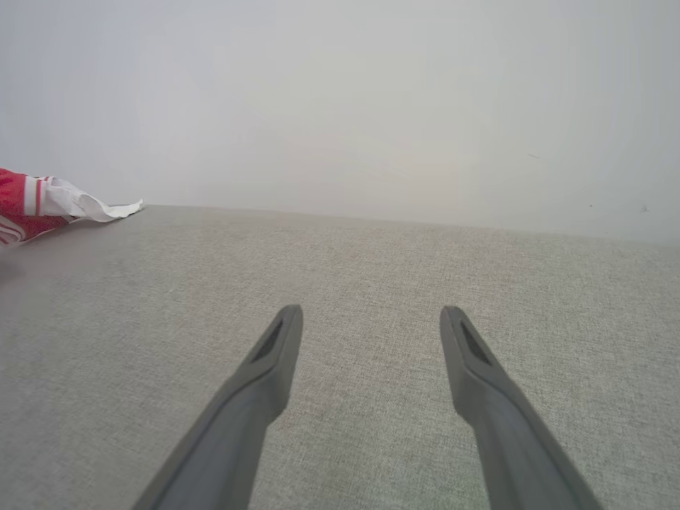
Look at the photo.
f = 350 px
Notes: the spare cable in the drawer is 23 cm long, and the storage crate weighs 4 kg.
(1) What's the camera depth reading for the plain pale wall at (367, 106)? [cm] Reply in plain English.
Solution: In camera coordinates, the plain pale wall at (367, 106) has a depth of 48.2cm.
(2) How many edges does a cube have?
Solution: Twelve edges
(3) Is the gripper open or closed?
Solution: The gripper is open, with a clear gap between its fingers.
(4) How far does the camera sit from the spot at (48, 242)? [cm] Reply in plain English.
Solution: The depth of the spot at (48, 242) is 42.6cm.
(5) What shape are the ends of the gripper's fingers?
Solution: Tapered with rounded tips
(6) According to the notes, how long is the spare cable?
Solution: The spare cable is 23 cm long.
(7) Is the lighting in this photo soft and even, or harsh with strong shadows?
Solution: Soft and even
